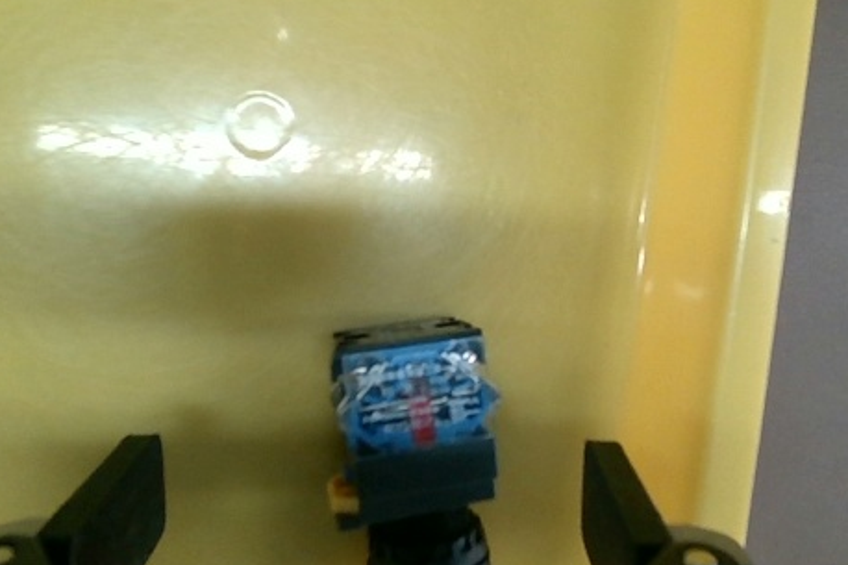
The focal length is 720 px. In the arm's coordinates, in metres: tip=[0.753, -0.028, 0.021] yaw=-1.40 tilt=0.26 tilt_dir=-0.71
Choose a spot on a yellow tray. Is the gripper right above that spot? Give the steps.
Yellow tray: at (234, 56)
Spot straight below the gripper: (379, 458)
Error right in the picture ≈ -0.033 m
Error up in the picture ≈ 0.096 m
Picture right, in the arm's axes = (cos(yaw), sin(yaw)) = (cos(-1.40), sin(-1.40)) = (0.170, -0.985)
Picture up, in the arm's axes = (-sin(yaw), cos(yaw)) = (0.985, 0.170)
Move = error right × picture right + error up × picture up = -0.033 × (0.170, -0.985) + 0.096 × (0.985, 0.170) = (0.089, 0.049) m
New position = tip + move = (0.753, -0.028) + (0.089, 0.049) = (0.842, 0.021) m
Length of the move = √(0.089² + 0.049²) = 0.102 m
Lined up (within 0.02 m)? 0.102 ≥ 0.02, so no
